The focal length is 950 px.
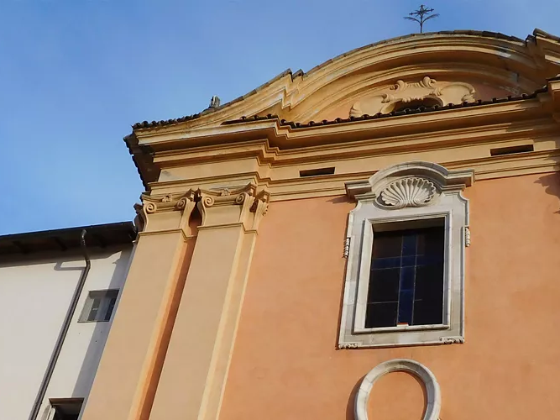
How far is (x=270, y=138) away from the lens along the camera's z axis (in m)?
15.3

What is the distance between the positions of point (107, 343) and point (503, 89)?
7.57m

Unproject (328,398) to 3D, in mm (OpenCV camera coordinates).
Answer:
(583, 2260, 11351)

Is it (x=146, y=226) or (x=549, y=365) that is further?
(x=146, y=226)

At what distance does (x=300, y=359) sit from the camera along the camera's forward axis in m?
11.9

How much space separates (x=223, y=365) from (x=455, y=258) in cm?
338

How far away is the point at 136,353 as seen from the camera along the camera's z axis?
12495 mm

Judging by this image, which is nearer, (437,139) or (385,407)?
(385,407)

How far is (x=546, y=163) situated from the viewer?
44.5 ft

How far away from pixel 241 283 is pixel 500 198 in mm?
3835

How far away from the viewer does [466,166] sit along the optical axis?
45.9 feet

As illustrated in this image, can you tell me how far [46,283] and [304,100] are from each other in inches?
208

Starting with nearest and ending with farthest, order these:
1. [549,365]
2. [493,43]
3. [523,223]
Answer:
1. [549,365]
2. [523,223]
3. [493,43]

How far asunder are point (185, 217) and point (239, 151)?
1.52m

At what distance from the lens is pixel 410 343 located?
11.6 metres

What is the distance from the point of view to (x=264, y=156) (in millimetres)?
15193

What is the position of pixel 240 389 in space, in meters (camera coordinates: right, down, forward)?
(-0.50, 2.25, 11.89)

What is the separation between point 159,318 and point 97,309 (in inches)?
62.3

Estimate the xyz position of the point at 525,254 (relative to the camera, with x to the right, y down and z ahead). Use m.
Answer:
(3.20, 0.57, 12.36)

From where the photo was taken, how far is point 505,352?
11.2m

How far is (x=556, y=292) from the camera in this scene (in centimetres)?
1172

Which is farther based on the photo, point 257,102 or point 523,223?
point 257,102

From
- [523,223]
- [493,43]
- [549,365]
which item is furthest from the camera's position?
[493,43]
